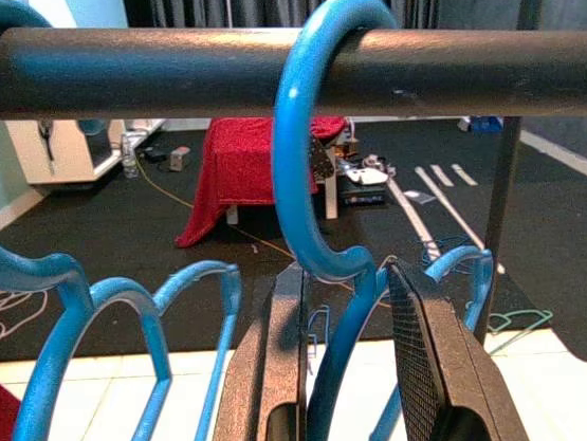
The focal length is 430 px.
[request] Estimate the true distance between the surface at 66,67 and the surface at 397,32. Give it in inches. A rough figure will do. Leave out the unit.
[reply] 3
[request] Guess how far the surface at 489,359 is from the lens. Give it in inches. A rough figure will do. Leave out the unit.
[reply] 3
[request] More than 7 inches between the camera and the surface at 397,32? Return a boolean.
[reply] False
[request] Could you estimate how far the surface at 258,337 is from the camera? Give it in inches. A rough figure will do. Leave out the unit.
[reply] 3
[request] distance camera the surface at 280,164
Give it in inches. A rough figure will do. Leave out the unit.
[reply] 3
